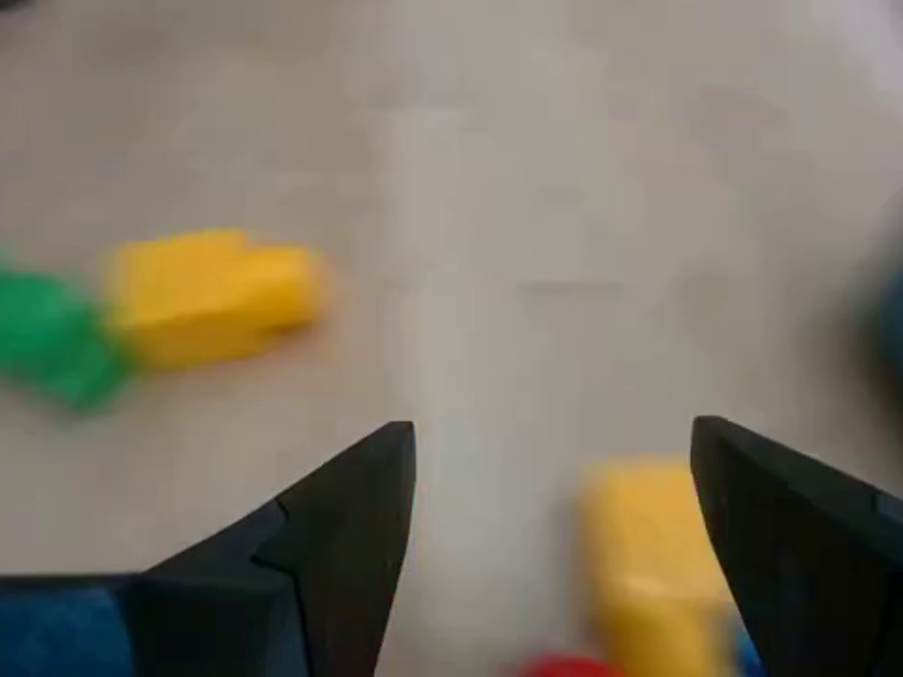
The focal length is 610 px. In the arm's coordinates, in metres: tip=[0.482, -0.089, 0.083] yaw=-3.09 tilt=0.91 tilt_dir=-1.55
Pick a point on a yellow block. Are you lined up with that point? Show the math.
Yellow block: at (649, 553)
Spot straight below the gripper: (518, 553)
Offset right in the picture ≈ 0.030 m
Offset up in the picture ≈ -0.008 m
Picture right, in the arm's axes = (cos(yaw), sin(yaw)) = (cos(-3.09), sin(-3.09)) = (-0.999, -0.052)
Picture up, in the arm's axes = (-sin(yaw), cos(yaw)) = (0.052, -0.999)
Move = offset right × picture right + offset up × picture up = 0.030 × (-0.999, -0.052) + (-0.008) × (0.052, -0.999) = (-0.030, 0.006) m
Goal = tip + move = (0.482, -0.089) + (-0.030, 0.006) = (0.452, -0.083) m
Length of the move = √((-0.030)² + 0.006²) = 0.031 m
Lined up (within 0.02 m)? 0.031 ≥ 0.02, so no
